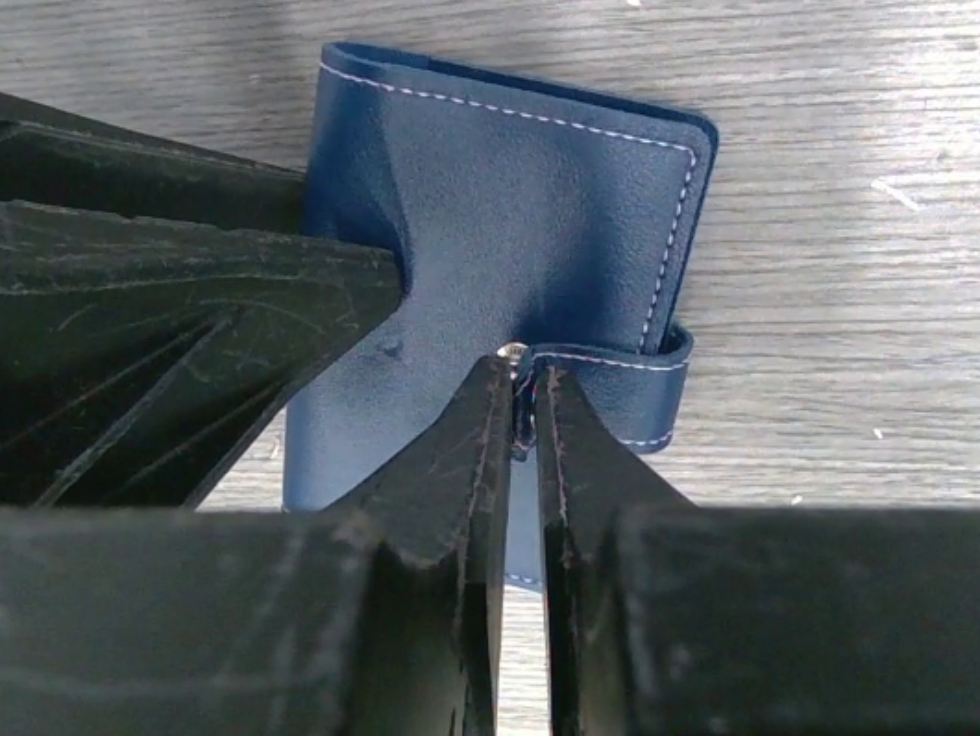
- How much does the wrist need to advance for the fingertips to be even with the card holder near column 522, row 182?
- 1.1 inches.
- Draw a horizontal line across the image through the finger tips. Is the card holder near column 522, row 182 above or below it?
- Above.
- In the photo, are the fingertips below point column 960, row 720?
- No.
